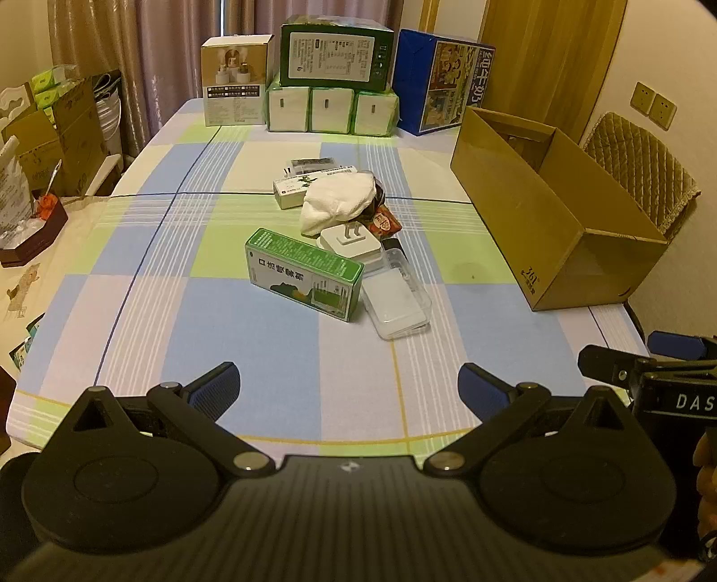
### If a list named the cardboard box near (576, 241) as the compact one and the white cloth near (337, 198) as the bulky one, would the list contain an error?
yes

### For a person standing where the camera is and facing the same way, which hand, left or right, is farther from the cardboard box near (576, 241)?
left

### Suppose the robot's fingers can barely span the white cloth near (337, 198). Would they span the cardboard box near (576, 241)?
no

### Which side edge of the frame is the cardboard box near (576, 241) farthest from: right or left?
left

